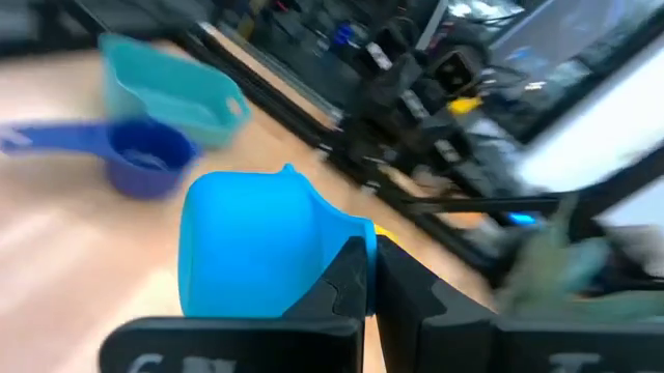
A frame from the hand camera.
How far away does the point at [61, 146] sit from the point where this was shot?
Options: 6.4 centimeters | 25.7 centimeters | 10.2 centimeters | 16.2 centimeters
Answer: 25.7 centimeters
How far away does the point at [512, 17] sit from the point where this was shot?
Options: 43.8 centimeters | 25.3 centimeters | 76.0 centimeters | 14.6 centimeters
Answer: 76.0 centimeters
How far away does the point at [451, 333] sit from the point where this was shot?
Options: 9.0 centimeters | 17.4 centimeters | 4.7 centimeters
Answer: 4.7 centimeters
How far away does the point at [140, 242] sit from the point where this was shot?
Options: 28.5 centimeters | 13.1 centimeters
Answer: 28.5 centimeters
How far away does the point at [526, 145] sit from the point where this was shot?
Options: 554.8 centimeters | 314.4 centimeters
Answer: 314.4 centimeters
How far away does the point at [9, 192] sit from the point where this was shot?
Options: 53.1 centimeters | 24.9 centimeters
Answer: 24.9 centimeters
